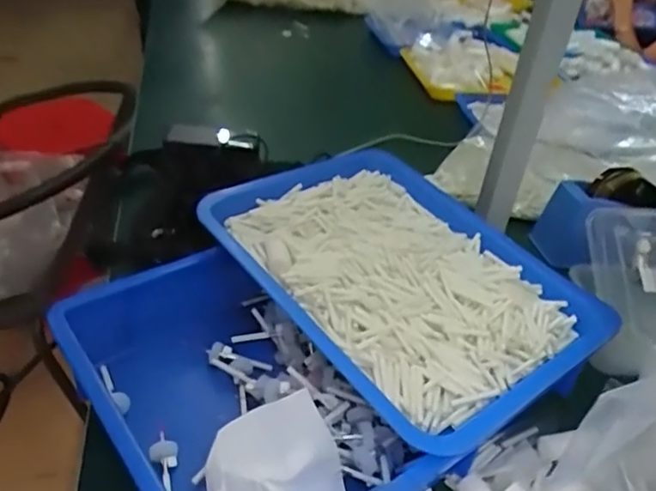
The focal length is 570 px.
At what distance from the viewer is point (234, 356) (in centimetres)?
50.3

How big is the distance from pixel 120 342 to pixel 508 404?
12.71 inches

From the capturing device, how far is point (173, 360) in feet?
1.647

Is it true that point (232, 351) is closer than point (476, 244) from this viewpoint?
Yes

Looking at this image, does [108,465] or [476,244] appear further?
[476,244]

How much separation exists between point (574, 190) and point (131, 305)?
489 millimetres

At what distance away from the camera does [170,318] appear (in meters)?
0.510

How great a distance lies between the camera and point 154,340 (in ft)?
1.660

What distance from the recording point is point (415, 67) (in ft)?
3.420

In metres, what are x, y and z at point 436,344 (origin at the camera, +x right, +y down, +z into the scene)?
(0.086, 0.079, 0.453)

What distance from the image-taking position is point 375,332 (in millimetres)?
447

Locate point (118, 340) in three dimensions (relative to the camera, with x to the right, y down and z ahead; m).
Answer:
(-0.181, 0.082, 0.490)

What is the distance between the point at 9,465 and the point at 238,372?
32.71 inches

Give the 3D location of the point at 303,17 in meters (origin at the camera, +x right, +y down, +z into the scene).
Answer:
(-0.044, -0.412, 1.028)

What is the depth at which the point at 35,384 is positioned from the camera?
1044 millimetres

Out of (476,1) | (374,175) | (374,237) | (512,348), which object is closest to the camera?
(512,348)

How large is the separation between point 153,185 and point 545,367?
493 mm

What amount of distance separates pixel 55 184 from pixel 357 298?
465mm

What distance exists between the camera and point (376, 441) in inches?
16.73

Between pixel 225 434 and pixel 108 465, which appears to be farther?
pixel 108 465

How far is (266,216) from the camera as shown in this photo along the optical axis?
1.752ft

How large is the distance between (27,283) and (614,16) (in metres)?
1.640

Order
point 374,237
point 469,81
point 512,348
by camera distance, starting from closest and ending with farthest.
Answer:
point 512,348, point 374,237, point 469,81
